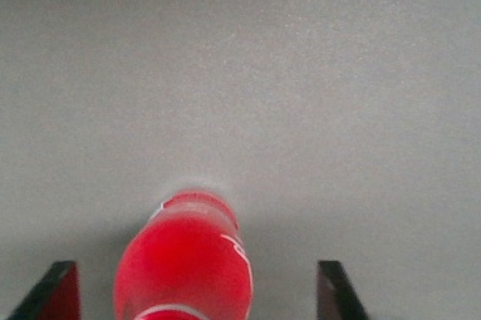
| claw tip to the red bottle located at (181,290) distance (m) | 0.017 |
